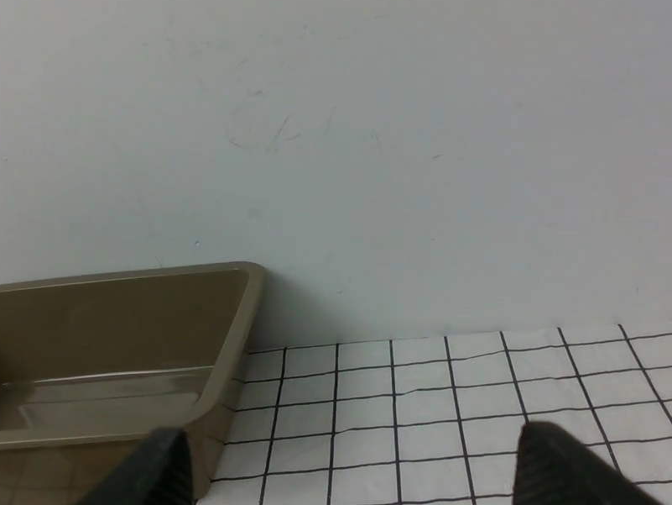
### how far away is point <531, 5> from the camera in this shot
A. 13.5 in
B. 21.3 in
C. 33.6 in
B.

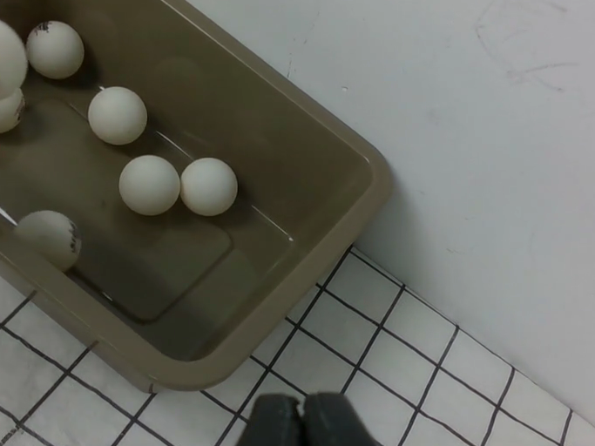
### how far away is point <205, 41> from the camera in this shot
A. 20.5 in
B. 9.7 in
A.

